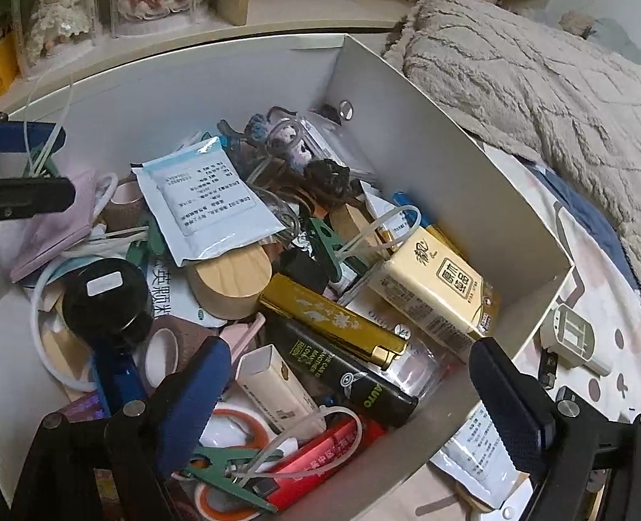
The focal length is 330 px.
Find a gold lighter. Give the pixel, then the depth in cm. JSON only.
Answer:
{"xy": [333, 319], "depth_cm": 16.5}

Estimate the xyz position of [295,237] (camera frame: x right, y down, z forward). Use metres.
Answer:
(-0.016, -0.014, 0.205)

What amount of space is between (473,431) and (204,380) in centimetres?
19.4

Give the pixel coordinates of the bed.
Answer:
(629, 364)

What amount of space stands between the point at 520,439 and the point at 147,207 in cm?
21.1

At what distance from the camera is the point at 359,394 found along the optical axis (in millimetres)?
150

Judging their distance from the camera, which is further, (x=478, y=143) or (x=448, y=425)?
(x=478, y=143)

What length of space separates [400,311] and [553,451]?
12.7 centimetres

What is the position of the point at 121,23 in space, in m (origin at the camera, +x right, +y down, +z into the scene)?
(-0.344, -0.384, 0.358)

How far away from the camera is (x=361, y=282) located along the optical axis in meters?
0.198

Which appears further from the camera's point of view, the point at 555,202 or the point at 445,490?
the point at 555,202

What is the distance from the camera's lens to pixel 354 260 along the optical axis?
20.9 cm

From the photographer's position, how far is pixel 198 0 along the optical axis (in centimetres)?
39.0

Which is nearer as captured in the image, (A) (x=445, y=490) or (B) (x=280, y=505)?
(B) (x=280, y=505)

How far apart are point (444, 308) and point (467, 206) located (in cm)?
9.8

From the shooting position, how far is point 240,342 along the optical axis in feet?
0.527

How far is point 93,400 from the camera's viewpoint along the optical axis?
0.414 feet

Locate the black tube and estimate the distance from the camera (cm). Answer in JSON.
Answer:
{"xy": [349, 374], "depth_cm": 15.1}

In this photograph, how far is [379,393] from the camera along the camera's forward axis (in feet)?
0.489

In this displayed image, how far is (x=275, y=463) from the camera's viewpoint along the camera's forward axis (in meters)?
0.130
